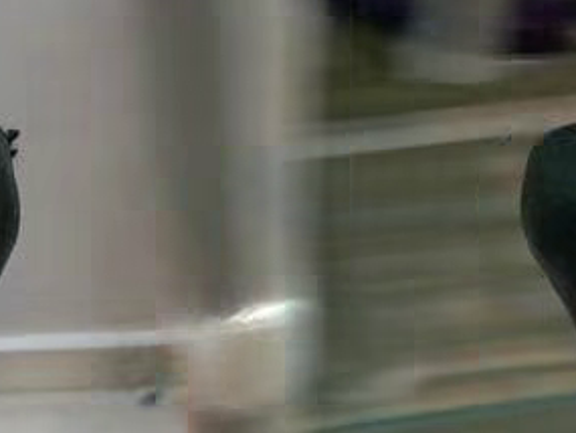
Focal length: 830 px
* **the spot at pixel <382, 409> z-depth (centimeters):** 43.5
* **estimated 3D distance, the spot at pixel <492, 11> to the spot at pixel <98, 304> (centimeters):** 65.8
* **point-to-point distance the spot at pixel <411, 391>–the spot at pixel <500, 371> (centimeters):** 4.8
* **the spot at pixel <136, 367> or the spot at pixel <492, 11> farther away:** spot at pixel <136, 367>
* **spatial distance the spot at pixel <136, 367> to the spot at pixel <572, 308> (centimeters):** 89.7
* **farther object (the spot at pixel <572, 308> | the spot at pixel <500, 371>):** spot at pixel <500, 371>
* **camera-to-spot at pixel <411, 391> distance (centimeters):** 43.7
